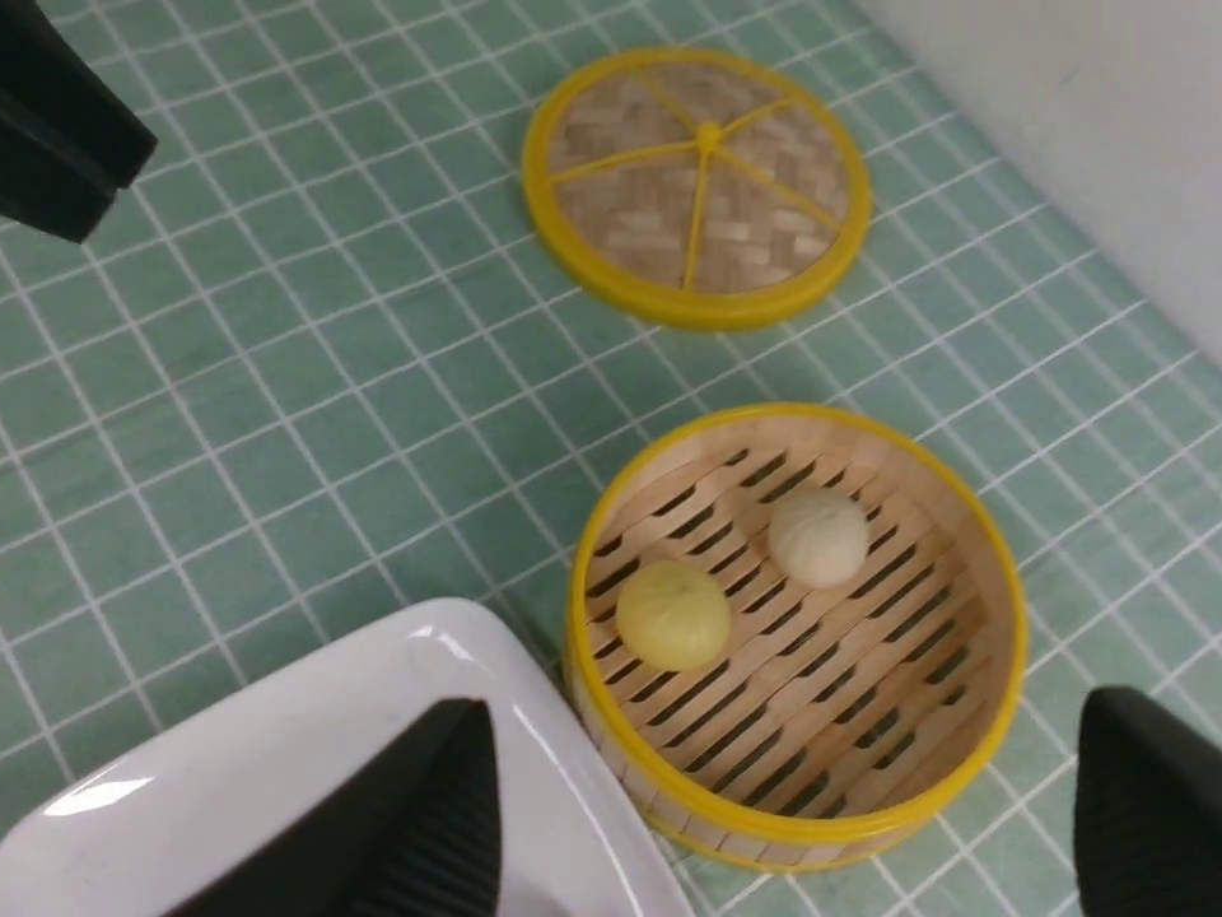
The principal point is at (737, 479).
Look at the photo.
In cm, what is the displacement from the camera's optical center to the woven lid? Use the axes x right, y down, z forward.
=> [-2.4, -17.8, 71.0]
